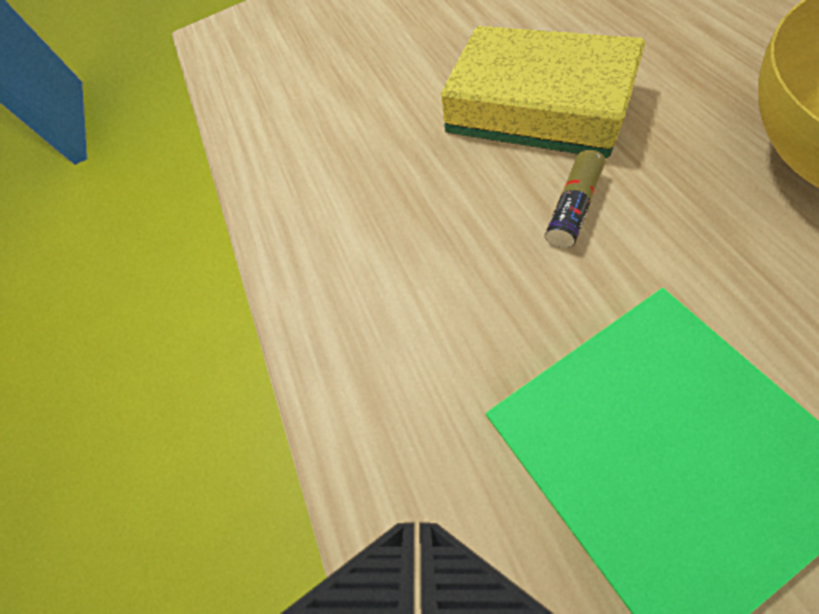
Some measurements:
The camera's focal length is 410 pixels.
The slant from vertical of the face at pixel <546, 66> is 90°.
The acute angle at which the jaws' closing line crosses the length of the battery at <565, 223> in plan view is 64°.
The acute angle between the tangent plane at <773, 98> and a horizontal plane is 79°.
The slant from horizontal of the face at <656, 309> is 0°.
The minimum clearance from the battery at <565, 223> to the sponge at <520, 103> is 0.008m.
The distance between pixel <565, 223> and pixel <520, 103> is 0.069m.
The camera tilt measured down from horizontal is 62°.
